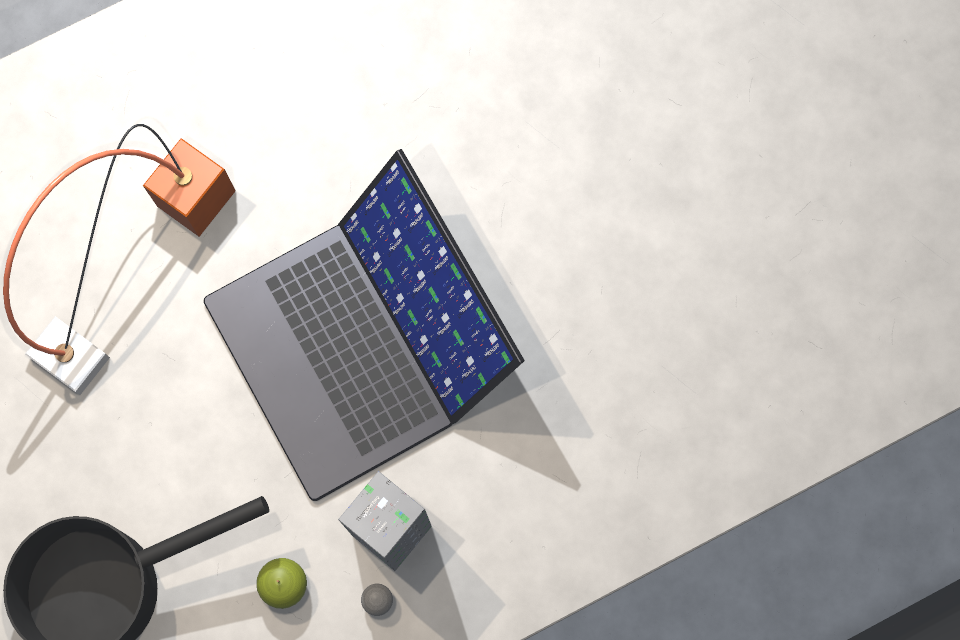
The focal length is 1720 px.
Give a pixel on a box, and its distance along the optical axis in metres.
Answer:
(386, 521), 1.981 metres

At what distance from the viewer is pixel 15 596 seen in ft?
6.906

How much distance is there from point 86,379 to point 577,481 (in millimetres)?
640

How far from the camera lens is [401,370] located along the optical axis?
220.6cm

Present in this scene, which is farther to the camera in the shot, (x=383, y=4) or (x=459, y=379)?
(x=383, y=4)

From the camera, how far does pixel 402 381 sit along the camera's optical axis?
220.3 cm

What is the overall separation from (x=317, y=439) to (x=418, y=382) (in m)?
0.147

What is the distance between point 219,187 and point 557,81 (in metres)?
0.472

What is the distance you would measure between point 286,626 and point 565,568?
0.356 metres

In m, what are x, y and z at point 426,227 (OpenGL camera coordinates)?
(-0.065, 0.113, -2.107)

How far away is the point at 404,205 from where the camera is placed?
2128mm

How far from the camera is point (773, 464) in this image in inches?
86.05

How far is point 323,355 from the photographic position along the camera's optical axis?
2212 mm

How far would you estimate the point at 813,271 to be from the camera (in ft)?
7.351

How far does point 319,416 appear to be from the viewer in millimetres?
2195

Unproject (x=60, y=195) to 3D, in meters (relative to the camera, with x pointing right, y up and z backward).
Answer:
(-0.555, 0.165, -2.278)

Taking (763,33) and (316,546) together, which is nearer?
(316,546)

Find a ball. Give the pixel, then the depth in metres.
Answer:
(377, 599), 2.116 metres
